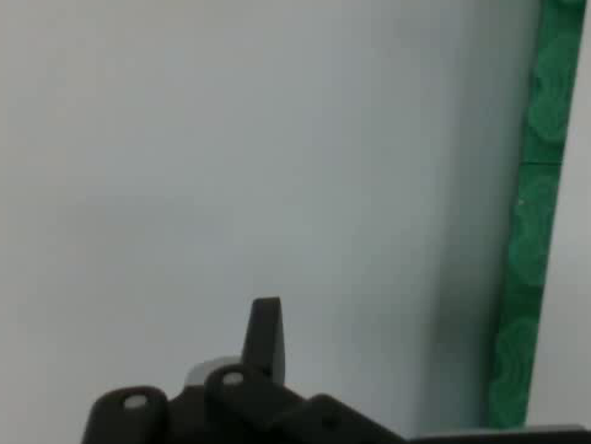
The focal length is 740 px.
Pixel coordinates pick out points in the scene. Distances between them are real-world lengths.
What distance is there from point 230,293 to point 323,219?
108mm

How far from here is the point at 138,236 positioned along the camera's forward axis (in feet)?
1.54

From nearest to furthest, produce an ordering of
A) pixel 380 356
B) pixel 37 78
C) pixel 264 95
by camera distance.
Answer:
pixel 37 78 → pixel 264 95 → pixel 380 356

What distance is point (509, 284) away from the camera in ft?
2.65

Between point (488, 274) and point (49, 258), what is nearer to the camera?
point (49, 258)

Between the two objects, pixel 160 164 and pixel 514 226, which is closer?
pixel 160 164

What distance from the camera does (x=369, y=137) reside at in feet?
2.06

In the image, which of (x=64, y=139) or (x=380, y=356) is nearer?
(x=64, y=139)

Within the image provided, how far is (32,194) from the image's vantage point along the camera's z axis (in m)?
0.42

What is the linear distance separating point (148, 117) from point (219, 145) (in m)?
0.06

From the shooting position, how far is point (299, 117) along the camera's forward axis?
565mm

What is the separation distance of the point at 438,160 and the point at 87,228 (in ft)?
1.22

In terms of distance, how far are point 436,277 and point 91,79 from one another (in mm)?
408

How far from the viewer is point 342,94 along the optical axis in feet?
1.96

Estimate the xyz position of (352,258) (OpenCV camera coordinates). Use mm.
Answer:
(48, 31, 627)

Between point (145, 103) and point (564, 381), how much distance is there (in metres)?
0.35

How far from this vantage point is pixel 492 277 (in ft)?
2.62

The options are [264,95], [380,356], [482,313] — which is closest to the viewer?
[264,95]

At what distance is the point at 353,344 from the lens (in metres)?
0.64

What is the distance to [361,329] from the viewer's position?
0.65m

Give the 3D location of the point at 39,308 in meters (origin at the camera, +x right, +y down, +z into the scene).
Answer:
(-0.144, 0.049, 0.427)

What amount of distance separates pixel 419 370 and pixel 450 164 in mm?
203

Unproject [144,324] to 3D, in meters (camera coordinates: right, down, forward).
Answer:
(-0.096, 0.065, 0.479)
